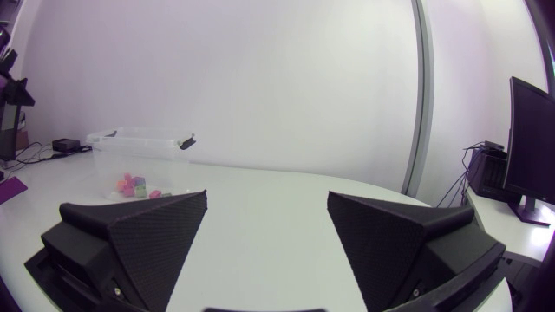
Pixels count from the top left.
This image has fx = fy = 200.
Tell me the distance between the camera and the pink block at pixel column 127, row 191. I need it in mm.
Depth: 397 millimetres.

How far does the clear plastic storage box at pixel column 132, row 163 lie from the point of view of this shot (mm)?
Around 374 millimetres.

